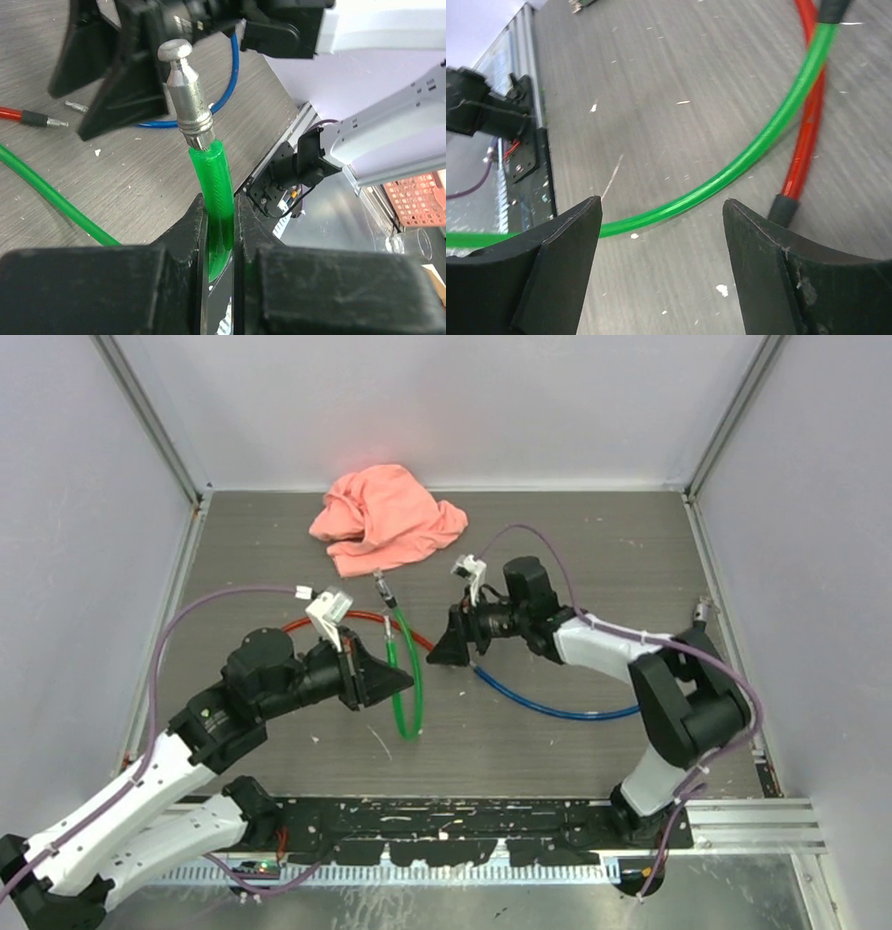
| the point at 207,267 depth estimate | 4.5in |
| the point at 116,238 depth (from camera) | 13.9in |
| straight-line distance the point at 116,238 to the point at 201,148 | 12.1in |
